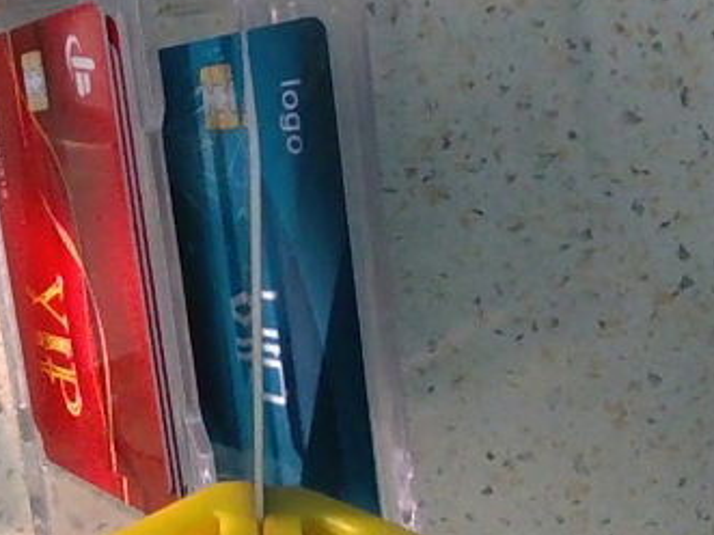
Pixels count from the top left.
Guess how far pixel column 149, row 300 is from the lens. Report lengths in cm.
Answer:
13.7 centimeters.
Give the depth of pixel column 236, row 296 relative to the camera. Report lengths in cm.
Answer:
13.7 centimeters from the camera.
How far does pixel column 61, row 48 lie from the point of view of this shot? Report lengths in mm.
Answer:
That's 139 millimeters.
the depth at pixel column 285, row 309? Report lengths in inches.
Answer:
About 5.3 inches.
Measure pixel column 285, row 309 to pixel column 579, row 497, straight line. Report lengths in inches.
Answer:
Around 4.1 inches.
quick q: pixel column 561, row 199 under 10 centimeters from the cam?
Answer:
No
